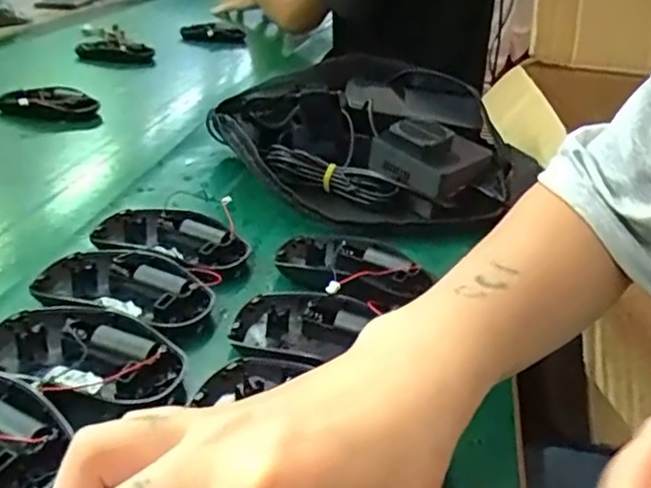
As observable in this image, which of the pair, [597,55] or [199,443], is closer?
[199,443]

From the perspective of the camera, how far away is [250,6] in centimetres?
119.7

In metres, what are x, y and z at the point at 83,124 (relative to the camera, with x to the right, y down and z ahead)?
(-0.243, -0.121, 0.648)

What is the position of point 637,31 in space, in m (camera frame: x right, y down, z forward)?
(0.403, -0.274, 0.831)

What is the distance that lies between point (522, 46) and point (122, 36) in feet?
5.259

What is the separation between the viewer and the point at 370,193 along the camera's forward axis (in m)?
0.516

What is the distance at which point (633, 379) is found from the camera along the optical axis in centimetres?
42.8

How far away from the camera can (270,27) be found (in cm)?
130.5

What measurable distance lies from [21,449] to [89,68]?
0.649 m

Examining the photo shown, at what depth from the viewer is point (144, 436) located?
0.198m

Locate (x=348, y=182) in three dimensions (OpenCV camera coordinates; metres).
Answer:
(0.019, -0.050, 0.520)

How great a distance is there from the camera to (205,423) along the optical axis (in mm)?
203

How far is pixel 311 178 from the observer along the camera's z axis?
539 millimetres

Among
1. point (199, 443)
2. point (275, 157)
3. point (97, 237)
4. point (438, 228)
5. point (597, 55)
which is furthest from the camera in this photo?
point (597, 55)

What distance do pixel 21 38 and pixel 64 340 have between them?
0.761 meters

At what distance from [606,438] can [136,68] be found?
0.720 m

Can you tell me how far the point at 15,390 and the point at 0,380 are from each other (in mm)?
11

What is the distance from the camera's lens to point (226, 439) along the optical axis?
7.57 inches

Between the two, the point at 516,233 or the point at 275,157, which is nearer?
the point at 516,233

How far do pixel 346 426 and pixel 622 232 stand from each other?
0.690 ft

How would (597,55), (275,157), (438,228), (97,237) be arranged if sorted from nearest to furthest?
(97,237), (438,228), (275,157), (597,55)

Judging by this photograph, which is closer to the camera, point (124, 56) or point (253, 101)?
point (253, 101)

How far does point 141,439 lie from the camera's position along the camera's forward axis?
198 millimetres
